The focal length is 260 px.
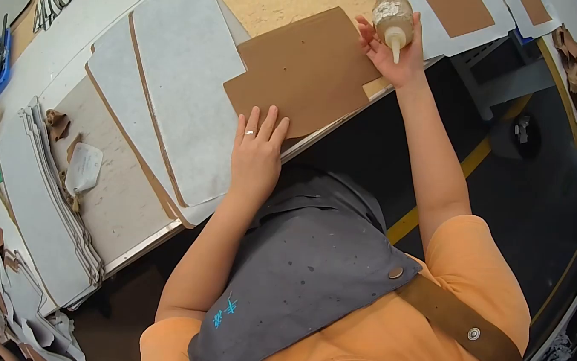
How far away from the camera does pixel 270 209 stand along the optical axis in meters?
0.44

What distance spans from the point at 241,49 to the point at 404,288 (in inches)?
16.49

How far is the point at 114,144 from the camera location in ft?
1.32

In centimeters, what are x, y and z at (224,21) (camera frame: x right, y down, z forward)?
(-11.4, -28.2, 39.6)

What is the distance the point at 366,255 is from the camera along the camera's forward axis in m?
0.25

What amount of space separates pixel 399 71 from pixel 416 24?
84 mm

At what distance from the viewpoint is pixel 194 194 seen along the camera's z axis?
404 millimetres

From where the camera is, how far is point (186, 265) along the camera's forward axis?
0.33 meters

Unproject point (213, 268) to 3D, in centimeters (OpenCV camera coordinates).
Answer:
(-9.7, 11.6, 32.2)

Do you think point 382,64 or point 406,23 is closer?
point 406,23

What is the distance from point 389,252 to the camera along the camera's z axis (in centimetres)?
24.3

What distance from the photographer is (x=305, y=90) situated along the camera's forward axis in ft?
1.32

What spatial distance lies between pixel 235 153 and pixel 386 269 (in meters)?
0.25

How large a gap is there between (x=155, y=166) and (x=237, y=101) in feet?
0.58

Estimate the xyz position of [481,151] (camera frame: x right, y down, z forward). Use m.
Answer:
(1.016, -0.125, 1.100)

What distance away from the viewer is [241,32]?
0.40 m

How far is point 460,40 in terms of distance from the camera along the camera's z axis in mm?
405

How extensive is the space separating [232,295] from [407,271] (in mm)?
168

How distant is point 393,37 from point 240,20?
266 millimetres
